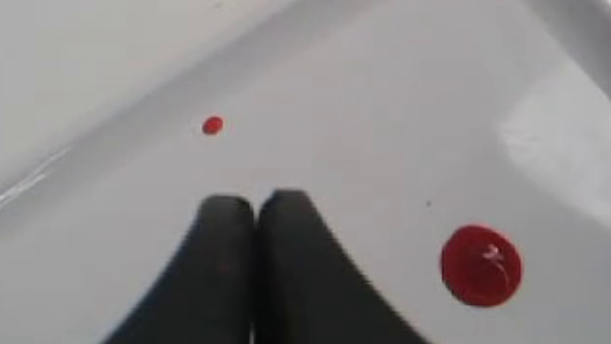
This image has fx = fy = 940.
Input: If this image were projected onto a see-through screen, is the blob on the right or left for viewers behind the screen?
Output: Left
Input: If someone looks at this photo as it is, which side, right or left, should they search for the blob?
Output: Right
